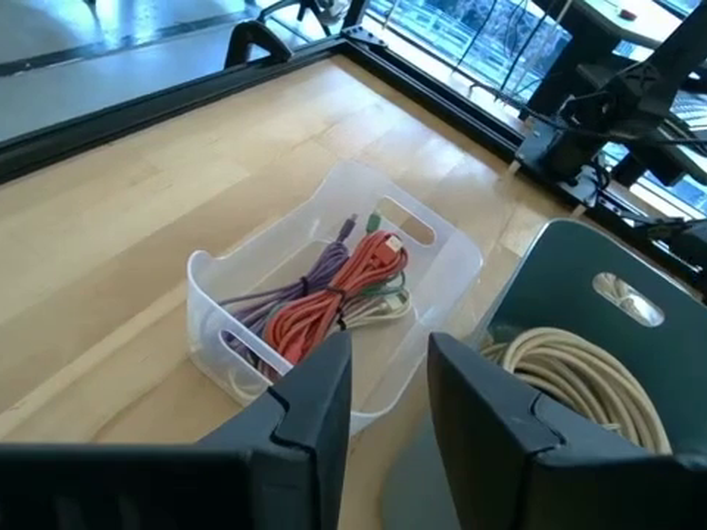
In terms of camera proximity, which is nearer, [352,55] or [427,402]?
[427,402]

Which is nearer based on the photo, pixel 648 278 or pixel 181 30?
pixel 648 278

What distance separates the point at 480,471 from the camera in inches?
2.91

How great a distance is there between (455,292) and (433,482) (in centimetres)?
14.6

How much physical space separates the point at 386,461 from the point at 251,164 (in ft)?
0.967

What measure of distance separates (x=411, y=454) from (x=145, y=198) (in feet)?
0.919

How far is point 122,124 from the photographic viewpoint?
412mm

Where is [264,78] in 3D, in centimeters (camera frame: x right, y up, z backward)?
(-10.6, 22.1, -56.4)

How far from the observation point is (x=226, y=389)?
30.0 centimetres

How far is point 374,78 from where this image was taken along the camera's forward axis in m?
0.697

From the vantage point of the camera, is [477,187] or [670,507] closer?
[670,507]

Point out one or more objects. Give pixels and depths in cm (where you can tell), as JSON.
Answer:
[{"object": "clear tray", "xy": [435, 242]}, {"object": "blue bin", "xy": [634, 318], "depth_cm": 38.9}]

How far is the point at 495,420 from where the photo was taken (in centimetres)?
6.8

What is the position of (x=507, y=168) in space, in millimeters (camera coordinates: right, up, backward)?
(214, 135, -671)

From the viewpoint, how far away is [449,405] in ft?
0.285

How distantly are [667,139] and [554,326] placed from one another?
0.605m

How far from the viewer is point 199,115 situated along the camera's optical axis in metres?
0.476

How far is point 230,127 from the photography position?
1.588 feet
